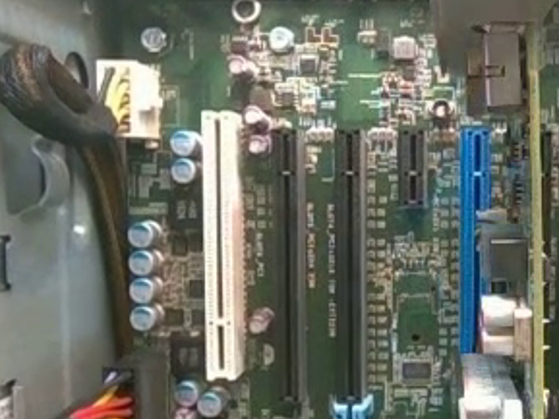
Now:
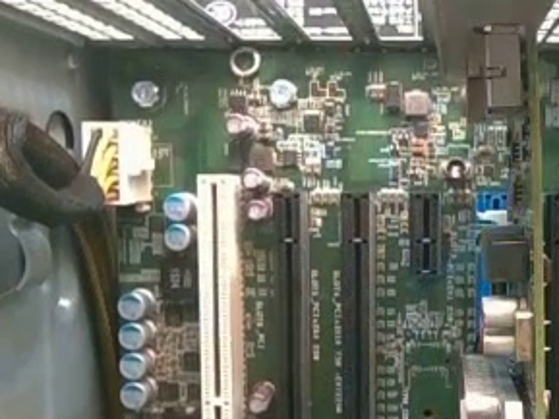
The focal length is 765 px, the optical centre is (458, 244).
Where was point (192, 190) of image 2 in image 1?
[197, 128]
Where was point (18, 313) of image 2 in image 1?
[39, 229]
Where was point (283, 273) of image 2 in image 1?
[281, 203]
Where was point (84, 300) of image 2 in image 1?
[96, 226]
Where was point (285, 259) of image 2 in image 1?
[283, 191]
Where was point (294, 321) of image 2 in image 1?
[292, 249]
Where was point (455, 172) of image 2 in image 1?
[440, 112]
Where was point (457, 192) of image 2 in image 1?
[442, 130]
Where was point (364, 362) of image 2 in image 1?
[356, 289]
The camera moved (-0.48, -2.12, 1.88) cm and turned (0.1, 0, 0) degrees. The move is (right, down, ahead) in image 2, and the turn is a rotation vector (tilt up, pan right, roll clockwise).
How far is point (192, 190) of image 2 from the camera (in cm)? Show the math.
In image 1: (197, 128)
Lens distortion: small
Without the rotation = (197, 128) rotated by (-0.1, 0, 0) degrees = (197, 129)
Shift in y = 129 - 190 = -61 px
Pixels from centre = 129 - 244 = -115 px
Depth = (focal length * move down - pixels from centre * move ahead) / shift = (765 * (-2.12) - (-115) * 1.88) / (-61) = (-1621.8 - (-216.2)) / (-61) = -1405.6 / (-61) = 23.0 cm
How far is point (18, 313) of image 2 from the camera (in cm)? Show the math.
In image 1: (39, 229)
Lens distortion: small
Without the rotation = (39, 229) rotated by (-0.1, 0, 0) degrees = (39, 230)
Shift in y = 230 - 313 = -83 px
Pixels from centre = 230 - 244 = -14 px
Depth = (focal length * move down - pixels from centre * move ahead) / shift = (765 * (-2.12) - (-14) * 1.88) / (-83) = (-1621.8 - (-26.32)) / (-83) = -1595.48 / (-83) = 19.2 cm
